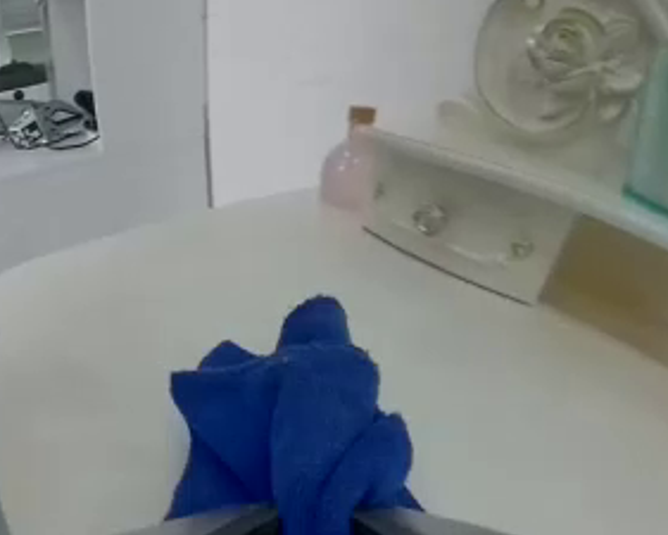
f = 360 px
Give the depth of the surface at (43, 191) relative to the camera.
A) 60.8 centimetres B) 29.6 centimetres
A) 60.8 centimetres
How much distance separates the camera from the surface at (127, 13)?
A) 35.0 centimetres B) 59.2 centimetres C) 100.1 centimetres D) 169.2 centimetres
B) 59.2 centimetres
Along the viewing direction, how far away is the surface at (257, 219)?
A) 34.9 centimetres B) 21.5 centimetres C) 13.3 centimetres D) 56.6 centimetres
A) 34.9 centimetres
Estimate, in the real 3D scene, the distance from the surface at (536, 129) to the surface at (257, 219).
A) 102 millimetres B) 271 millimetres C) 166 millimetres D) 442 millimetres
B) 271 millimetres
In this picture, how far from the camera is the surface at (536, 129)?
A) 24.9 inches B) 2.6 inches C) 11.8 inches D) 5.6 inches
C) 11.8 inches
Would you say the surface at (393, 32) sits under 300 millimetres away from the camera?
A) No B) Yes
A) No
